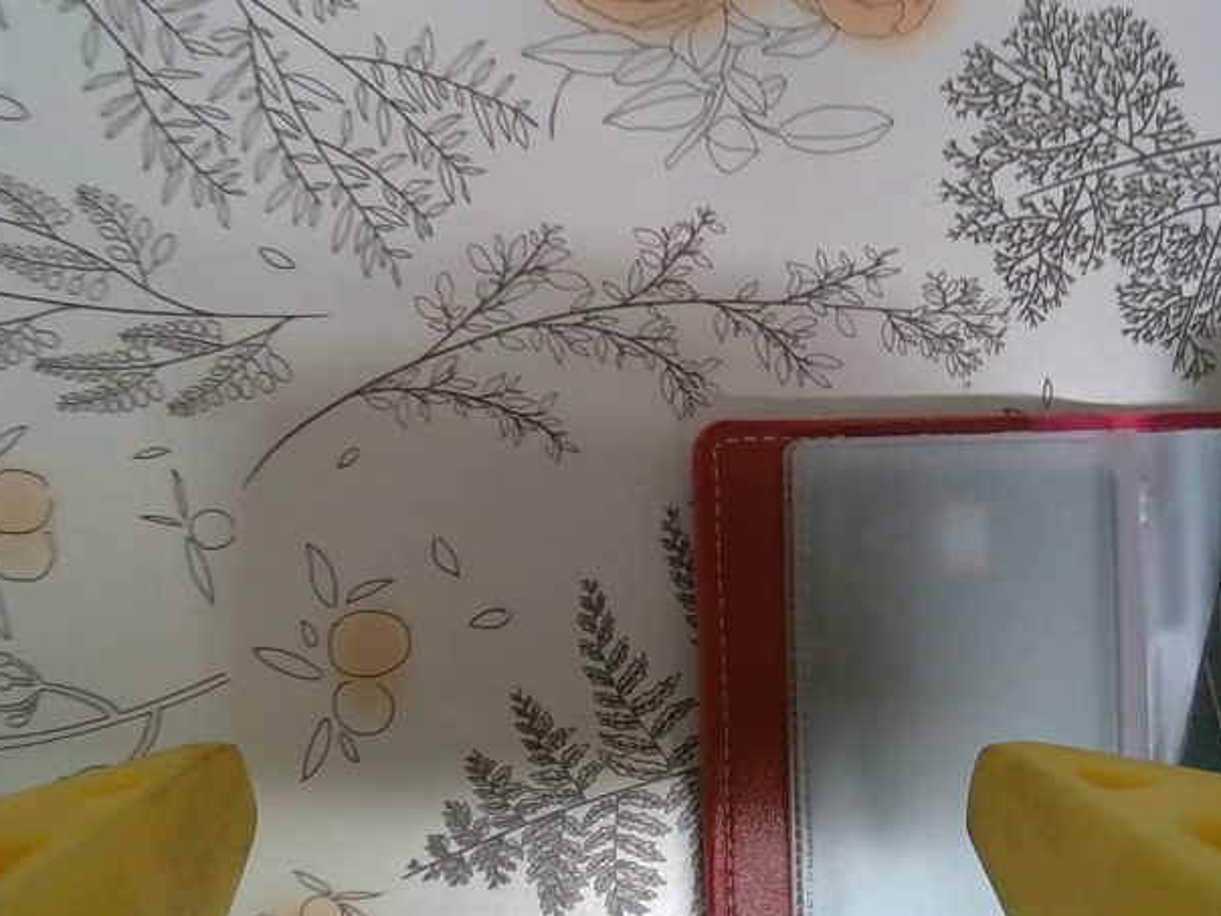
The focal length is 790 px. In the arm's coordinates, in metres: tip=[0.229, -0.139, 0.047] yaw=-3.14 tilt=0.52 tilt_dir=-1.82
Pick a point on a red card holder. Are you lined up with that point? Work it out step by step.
Red card holder: at (742, 486)
Spot straight below the gripper: (608, 708)
Error right in the picture: about 0.021 m
Error up in the picture: about 0.036 m
Picture right, in the arm's axes = (cos(yaw), sin(yaw)) = (cos(-3.14), sin(-3.14)) = (-1.000, -0.002)
Picture up, in the arm's axes = (-sin(yaw), cos(yaw)) = (0.002, -1.000)
Move = error right * picture right + error up * picture up = 0.021 * (-1.000, -0.002) + 0.036 * (0.002, -1.000) = (-0.021, -0.036) m
Goal = tip + move = (0.229, -0.139) + (-0.021, -0.036) = (0.208, -0.175) m
Length of the move = sqrt((-0.021)^2 + (-0.036)^2) = 0.042 m
Lined up (within 0.02 m)? 0.042 >= 0.02, so no
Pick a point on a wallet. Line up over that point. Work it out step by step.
Wallet: at (930, 591)
Spot straight below the gripper: (608, 708)
Error right in the picture: about 0.053 m
Error up in the picture: about 0.019 m
Picture right, in the arm's axes = (cos(yaw), sin(yaw)) = (cos(-3.14), sin(-3.14)) = (-1.000, -0.002)
Picture up, in the arm's axes = (-sin(yaw), cos(yaw)) = (0.002, -1.000)
Move = error right * picture right + error up * picture up = 0.053 * (-1.000, -0.002) + 0.019 * (0.002, -1.000) = (-0.053, -0.019) m
Goal = tip + move = (0.229, -0.139) + (-0.053, -0.019) = (0.176, -0.158) m
Length of the move = sqrt((-0.053)^2 + (-0.019)^2) = 0.056 m
Already lined up (within 0.02 m)? 0.056 >= 0.02, so no
